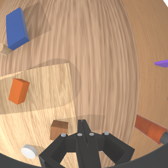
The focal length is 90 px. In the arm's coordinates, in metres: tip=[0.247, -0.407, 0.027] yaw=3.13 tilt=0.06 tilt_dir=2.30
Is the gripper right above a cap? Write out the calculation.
Cap: pixel (29, 151)
Going straight down, the gripper lands at: (77, 107)
Gap right in the picture ≈ -0.149 m
Gap up in the picture ≈ -0.146 m
Picture right, in the arm's axes = (cos(yaw), sin(yaw)) = (cos(3.13), sin(3.13)) = (-1.000, 0.012)
Picture up, in the arm's axes = (-sin(yaw), cos(yaw)) = (-0.012, -1.000)
Move = gap right * picture right + gap up * picture up = -0.149 * (-1.000, 0.012) + (-0.146) * (-0.012, -1.000) = (0.151, 0.144) m
Goal = tip + move = (0.247, -0.407) + (0.151, 0.144) = (0.398, -0.263) m
Distance to move = sqrt(0.151^2 + 0.144^2) = 0.209 m
Lined up (within 0.02 m)? 0.209 >= 0.02, so no
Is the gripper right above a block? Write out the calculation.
Block: pixel (58, 129)
Going straight down, the gripper lands at: (77, 107)
Gap right in the picture ≈ -0.044 m
Gap up in the picture ≈ -0.040 m
Picture right, in the arm's axes = (cos(yaw), sin(yaw)) = (cos(3.13), sin(3.13)) = (-1.000, 0.012)
Picture up, in the arm's axes = (-sin(yaw), cos(yaw)) = (-0.012, -1.000)
Move = gap right * picture right + gap up * picture up = -0.044 * (-1.000, 0.012) + (-0.040) * (-0.012, -1.000) = (0.044, 0.039) m
Goal = tip + move = (0.247, -0.407) + (0.044, 0.039) = (0.291, -0.368) m
Distance to move = sqrt(0.044^2 + 0.039^2) = 0.059 m
Lined up (within 0.02 m)? 0.059 >= 0.02, so no
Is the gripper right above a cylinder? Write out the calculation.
Cylinder: pixel (3, 49)
Going straight down, the gripper lands at: (77, 107)
Gap right in the picture ≈ -0.202 m
Gap up in the picture ≈ 0.158 m
Picture right, in the arm's axes = (cos(yaw), sin(yaw)) = (cos(3.13), sin(3.13)) = (-1.000, 0.012)
Picture up, in the arm's axes = (-sin(yaw), cos(yaw)) = (-0.012, -1.000)
Move = gap right * picture right + gap up * picture up = -0.202 * (-1.000, 0.012) + 0.158 * (-0.012, -1.000) = (0.200, -0.160) m
Goal = tip + move = (0.247, -0.407) + (0.200, -0.160) = (0.447, -0.567) m
Distance to move = sqrt(0.200^2 + (-0.160)^2) = 0.256 m
Lined up (within 0.02 m)? 0.256 >= 0.02, so no
